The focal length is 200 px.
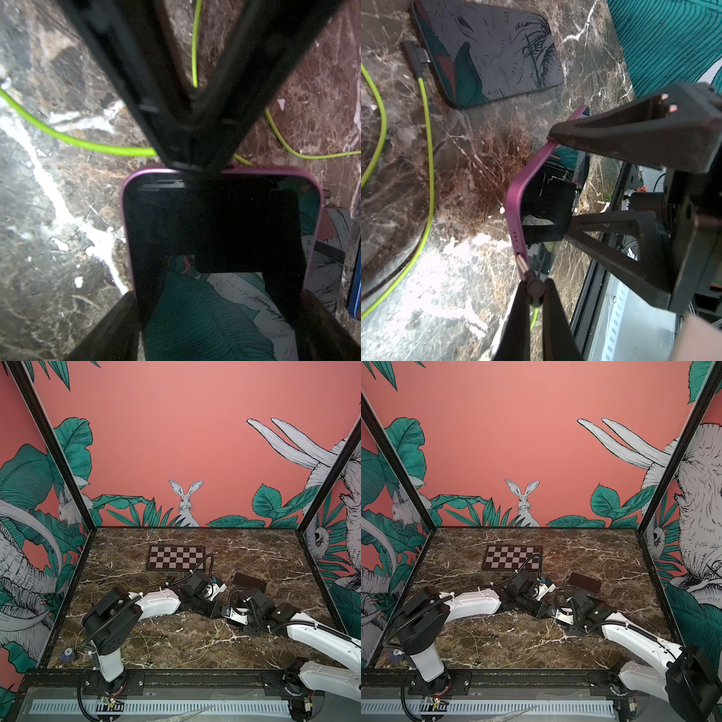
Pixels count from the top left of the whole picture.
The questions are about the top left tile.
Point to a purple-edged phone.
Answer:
(219, 225)

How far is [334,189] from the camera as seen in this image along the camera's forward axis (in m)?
0.158

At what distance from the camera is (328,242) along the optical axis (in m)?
0.158

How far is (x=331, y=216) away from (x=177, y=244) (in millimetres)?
155

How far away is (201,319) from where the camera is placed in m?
0.087

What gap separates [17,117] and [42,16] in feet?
0.158

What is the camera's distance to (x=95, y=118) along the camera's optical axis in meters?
0.124

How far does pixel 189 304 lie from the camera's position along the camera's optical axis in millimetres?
85

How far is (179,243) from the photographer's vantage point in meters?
0.077

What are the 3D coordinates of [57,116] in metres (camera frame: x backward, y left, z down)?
(-0.122, 0.064, -0.032)

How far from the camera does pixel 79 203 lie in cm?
12.9

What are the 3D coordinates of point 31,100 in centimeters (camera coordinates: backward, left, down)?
(-11.9, 7.5, -3.8)

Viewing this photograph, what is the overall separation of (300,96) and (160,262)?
0.477 ft

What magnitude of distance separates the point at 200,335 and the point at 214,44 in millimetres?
151

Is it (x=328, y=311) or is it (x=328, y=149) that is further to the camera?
(x=328, y=149)

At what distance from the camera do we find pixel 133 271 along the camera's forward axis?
0.084m

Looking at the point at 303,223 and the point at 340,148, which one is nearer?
the point at 303,223

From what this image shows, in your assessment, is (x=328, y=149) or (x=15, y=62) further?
(x=328, y=149)
